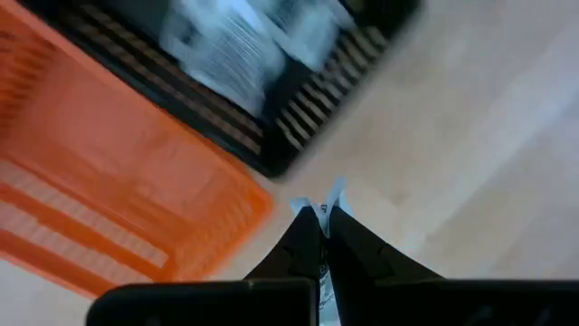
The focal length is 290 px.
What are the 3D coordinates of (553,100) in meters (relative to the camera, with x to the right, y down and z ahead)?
(0.193, -0.048, 0.214)

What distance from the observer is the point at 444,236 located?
0.250 m

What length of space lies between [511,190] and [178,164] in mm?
263

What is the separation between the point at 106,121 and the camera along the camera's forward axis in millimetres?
180

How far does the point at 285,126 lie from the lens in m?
0.174

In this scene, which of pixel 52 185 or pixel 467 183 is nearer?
pixel 52 185

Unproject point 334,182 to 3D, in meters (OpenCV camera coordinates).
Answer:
(0.031, 0.012, 0.217)

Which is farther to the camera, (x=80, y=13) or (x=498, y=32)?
(x=498, y=32)

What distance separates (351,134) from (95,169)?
17.3cm

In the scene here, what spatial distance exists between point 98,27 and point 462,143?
9.44 inches

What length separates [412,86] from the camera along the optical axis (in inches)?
7.79

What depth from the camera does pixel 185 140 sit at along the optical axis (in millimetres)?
136

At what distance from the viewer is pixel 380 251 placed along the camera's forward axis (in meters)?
0.069

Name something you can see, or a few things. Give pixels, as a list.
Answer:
- thin pale packet (330, 196)

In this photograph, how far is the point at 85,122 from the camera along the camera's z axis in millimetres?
179

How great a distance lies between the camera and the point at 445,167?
0.224m

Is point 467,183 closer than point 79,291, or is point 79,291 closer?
point 79,291

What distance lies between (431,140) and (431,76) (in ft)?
0.151
